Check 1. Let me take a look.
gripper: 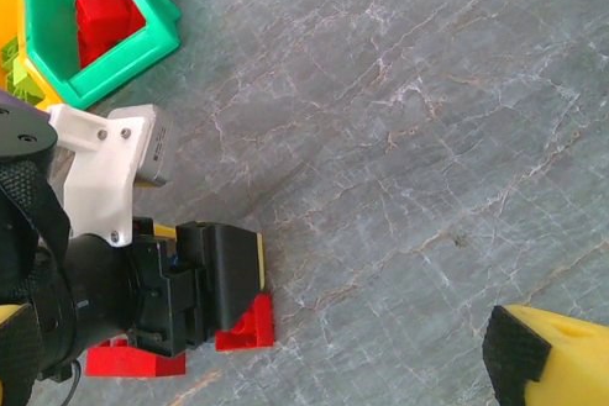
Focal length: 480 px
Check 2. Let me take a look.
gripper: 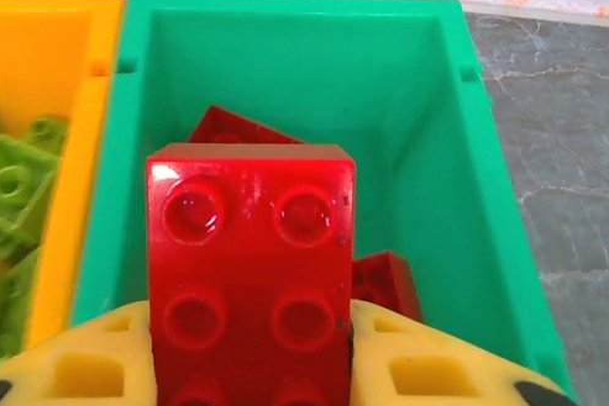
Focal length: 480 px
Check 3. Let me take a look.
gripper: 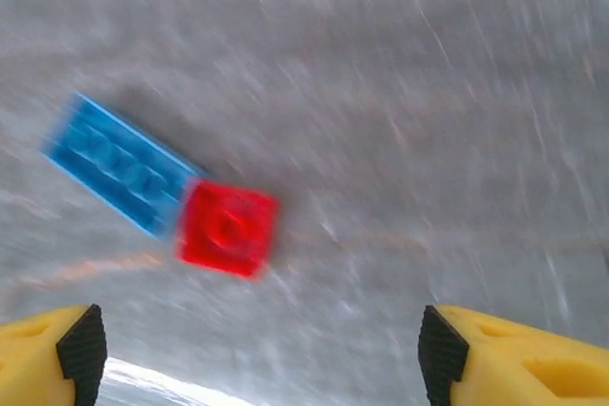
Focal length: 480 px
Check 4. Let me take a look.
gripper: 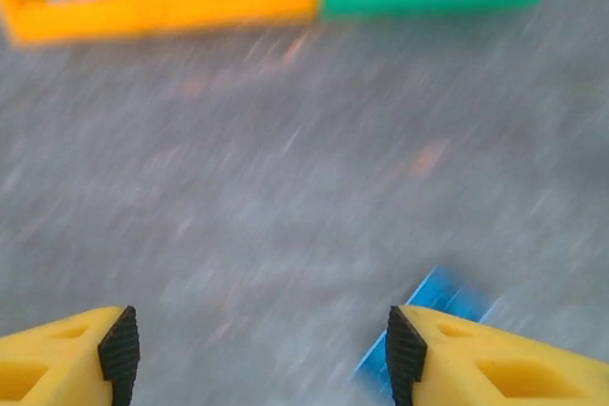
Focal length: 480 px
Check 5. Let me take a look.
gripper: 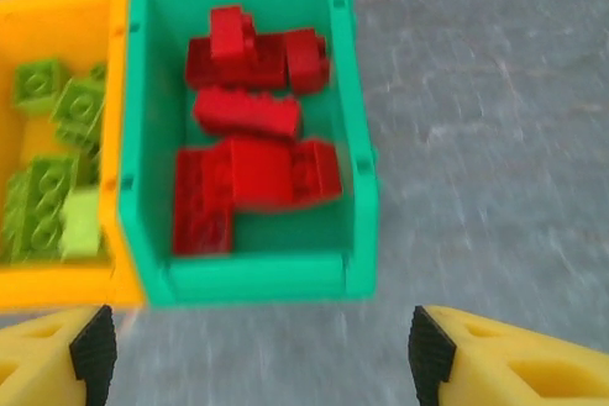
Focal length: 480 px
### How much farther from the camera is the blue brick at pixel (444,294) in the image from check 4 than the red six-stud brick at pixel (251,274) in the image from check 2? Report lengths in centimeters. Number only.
18.2

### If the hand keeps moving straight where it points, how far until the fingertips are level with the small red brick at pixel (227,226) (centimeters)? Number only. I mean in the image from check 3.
8.6

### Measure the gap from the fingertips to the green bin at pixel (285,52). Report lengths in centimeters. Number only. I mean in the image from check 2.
11.4

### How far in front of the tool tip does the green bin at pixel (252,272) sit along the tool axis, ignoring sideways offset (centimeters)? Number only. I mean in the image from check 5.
12.4

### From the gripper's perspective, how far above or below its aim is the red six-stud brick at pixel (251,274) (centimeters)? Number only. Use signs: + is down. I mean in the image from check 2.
-2.4

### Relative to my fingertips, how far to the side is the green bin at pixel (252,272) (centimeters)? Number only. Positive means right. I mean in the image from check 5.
-0.4

